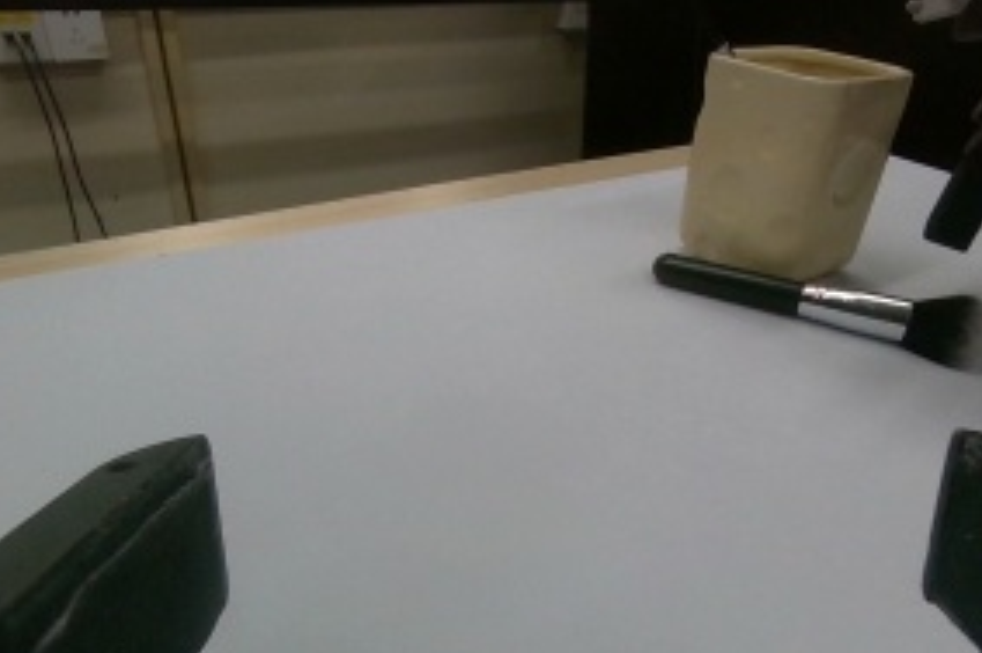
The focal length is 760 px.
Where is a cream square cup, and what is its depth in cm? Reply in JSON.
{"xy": [803, 105], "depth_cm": 35.3}
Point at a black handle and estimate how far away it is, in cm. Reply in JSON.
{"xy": [695, 276], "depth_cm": 39.7}
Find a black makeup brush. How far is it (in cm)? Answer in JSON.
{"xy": [942, 328], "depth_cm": 34.6}
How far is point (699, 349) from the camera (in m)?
0.352
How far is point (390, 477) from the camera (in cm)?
26.5
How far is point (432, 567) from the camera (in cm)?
23.1
